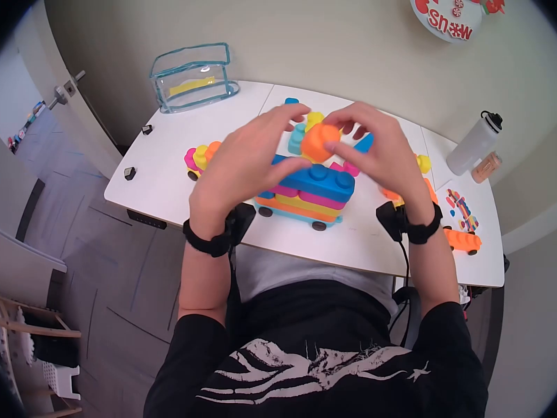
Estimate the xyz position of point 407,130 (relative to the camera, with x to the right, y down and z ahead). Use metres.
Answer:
(0.496, -0.304, 0.674)

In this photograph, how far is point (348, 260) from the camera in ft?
1.526

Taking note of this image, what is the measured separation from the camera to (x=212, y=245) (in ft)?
0.862

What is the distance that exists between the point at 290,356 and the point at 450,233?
1.657 feet

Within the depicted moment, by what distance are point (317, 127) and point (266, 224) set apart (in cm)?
27.4

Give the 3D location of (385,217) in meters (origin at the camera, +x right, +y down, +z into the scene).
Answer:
(0.167, 0.013, 0.303)

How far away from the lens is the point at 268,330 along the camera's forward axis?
1.028 feet

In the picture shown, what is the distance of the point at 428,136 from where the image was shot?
2.132ft

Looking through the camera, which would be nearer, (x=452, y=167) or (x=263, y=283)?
(x=263, y=283)

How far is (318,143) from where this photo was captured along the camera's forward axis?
0.856 feet

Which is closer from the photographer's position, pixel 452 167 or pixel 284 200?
pixel 284 200

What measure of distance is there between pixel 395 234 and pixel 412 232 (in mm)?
52

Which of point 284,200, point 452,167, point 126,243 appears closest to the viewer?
point 284,200

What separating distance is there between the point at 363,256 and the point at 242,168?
0.379 m

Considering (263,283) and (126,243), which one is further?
(126,243)

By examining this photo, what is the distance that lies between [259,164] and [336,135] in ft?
0.378

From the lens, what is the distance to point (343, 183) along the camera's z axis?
33.8cm

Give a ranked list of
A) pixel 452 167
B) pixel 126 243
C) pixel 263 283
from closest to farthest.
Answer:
pixel 263 283, pixel 452 167, pixel 126 243

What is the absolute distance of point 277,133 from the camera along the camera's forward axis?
218 millimetres

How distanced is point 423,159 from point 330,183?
35.9 cm

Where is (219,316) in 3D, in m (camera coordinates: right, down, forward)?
(-0.105, 0.186, 0.329)

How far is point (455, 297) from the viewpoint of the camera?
261mm

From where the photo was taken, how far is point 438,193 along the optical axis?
543mm
